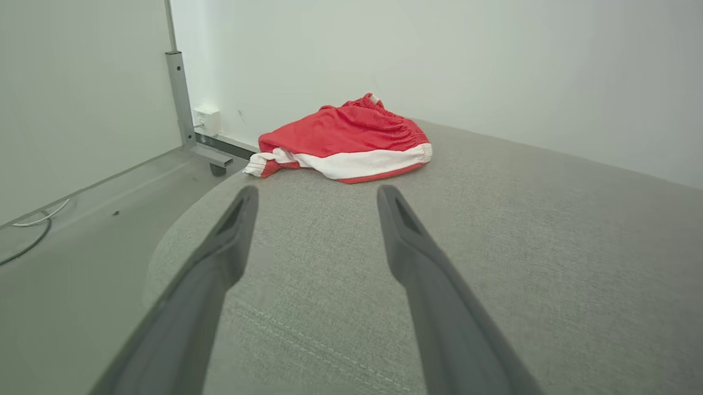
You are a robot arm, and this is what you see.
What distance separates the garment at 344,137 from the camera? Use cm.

38.8

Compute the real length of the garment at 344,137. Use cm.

22.9

